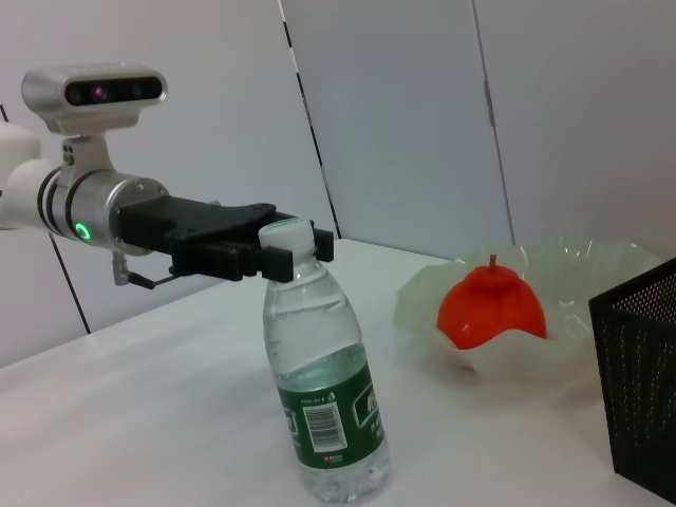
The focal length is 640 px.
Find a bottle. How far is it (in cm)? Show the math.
Location: (313, 333)
Edges: (272, 372), (365, 350)
Size in pixels = sqrt((365 - 272)^2 + (372 - 350)^2) = 96 px
Physical size: about 5.8 cm
Depth = focal length * physical size / size in pixels = 640 * 5.8 / 96 = 38.7 cm
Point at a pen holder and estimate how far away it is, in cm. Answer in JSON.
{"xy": [635, 314], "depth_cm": 32.3}
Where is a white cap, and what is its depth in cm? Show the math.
Location: (292, 235)
Edges: (261, 243), (313, 234)
Size in pixels = sqrt((313 - 261)^2 + (243 - 234)^2) = 53 px
Physical size: about 3.1 cm
Depth = focal length * physical size / size in pixels = 640 * 3.1 / 53 = 37.4 cm
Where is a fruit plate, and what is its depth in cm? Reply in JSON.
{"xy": [566, 269], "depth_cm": 59.7}
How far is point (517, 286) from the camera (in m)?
0.526
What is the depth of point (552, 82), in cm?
57.5
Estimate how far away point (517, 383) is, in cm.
49.8
